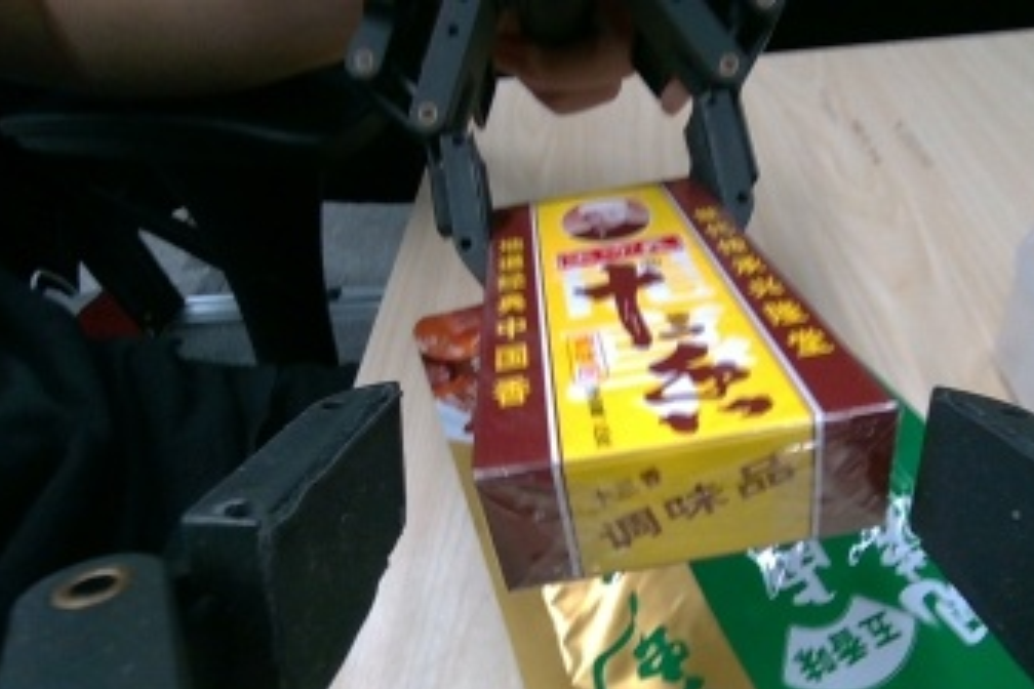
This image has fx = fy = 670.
**Range to the green packet?**
7.4 inches

**Verify: width of the yellow seasoning box > 1 inch? (yes/no)**
yes

**What's the camera's distance to the yellow seasoning box?**
4.1 inches

